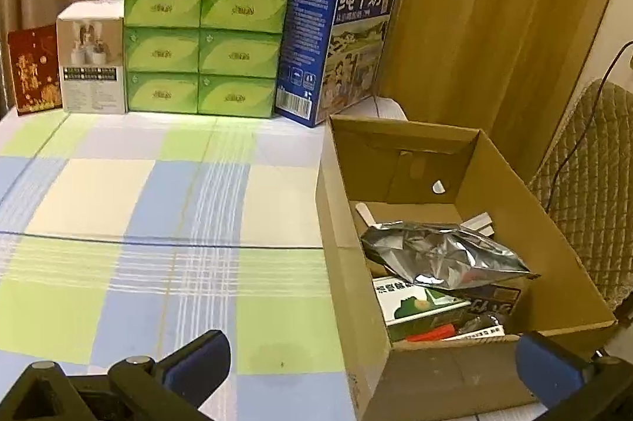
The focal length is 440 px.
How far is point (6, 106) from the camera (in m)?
1.154
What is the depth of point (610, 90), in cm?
81.6
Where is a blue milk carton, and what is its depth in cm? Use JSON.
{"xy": [338, 38], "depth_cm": 66.1}
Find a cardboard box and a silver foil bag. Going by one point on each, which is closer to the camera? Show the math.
Cardboard box: at (441, 383), depth ≈ 31.8 cm
Silver foil bag: at (441, 257), depth ≈ 41.3 cm
Compare the depths: 31.8 < 41.3
Closer: cardboard box
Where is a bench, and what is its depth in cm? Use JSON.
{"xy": [89, 231], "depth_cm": 45.2}
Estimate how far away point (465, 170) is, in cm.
60.5
